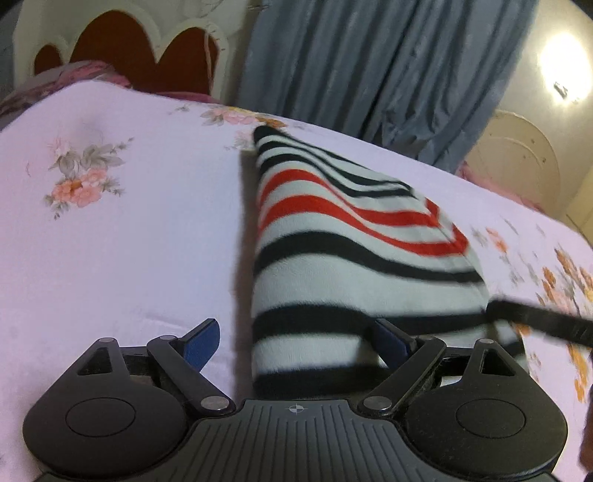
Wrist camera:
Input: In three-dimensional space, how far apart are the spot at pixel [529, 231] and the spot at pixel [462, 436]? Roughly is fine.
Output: Roughly 71 cm in a straight line.
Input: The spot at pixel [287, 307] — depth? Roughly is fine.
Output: That's 14 cm.
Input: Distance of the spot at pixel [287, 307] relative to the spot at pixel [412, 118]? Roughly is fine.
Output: Close to 156 cm.
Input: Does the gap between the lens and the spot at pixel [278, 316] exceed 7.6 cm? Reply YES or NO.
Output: YES
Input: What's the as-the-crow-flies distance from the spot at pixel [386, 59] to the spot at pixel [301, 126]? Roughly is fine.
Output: That's roughly 115 cm.
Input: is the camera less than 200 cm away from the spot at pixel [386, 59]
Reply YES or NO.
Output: YES
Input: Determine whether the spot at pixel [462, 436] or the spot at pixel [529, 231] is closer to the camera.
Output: That's the spot at pixel [462, 436].
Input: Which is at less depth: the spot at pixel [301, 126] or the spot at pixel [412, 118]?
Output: That would be the spot at pixel [301, 126].
